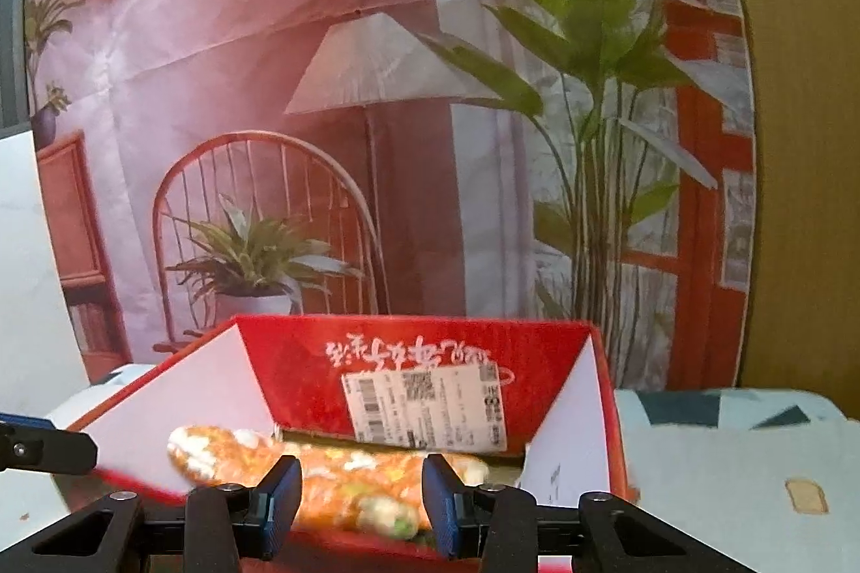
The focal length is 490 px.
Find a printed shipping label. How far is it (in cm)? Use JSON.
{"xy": [443, 405], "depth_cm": 38.5}
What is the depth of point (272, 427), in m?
0.457
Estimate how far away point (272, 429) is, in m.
0.457
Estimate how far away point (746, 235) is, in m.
0.454
